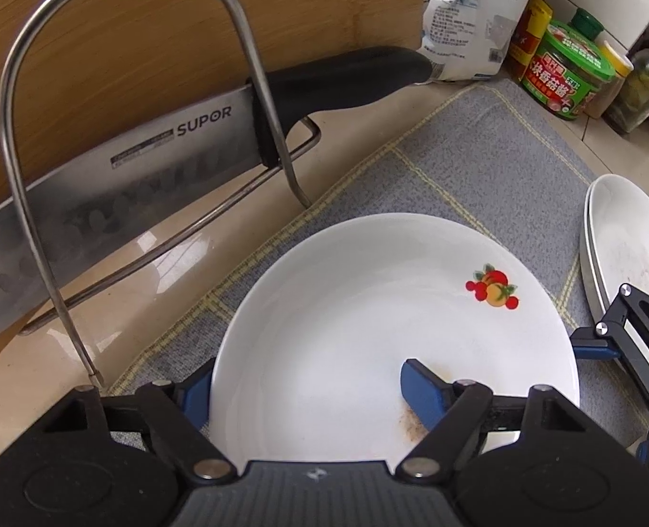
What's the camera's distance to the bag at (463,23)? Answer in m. ~0.217 meters
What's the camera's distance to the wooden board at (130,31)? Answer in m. ~0.077 meters
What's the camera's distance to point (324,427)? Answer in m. ~0.139 meters
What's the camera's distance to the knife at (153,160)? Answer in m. ~0.104 meters
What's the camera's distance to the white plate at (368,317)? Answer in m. ~0.158 meters
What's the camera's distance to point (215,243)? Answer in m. ~0.178 meters
